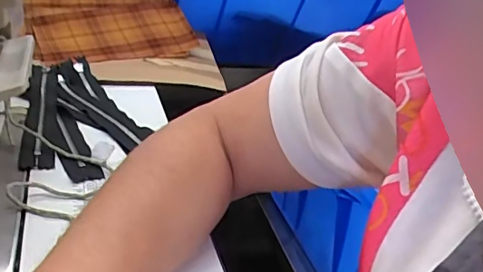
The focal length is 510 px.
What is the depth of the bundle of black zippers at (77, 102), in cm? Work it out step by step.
Edge pixels: (23, 131), (153, 131)
True span ≈ 12.0 cm
Apparent span = 153 − 23 = 130 px
Depth = focal length × true span ÷ apparent span = 510 × 12.0 ÷ 130 = 47.1 cm
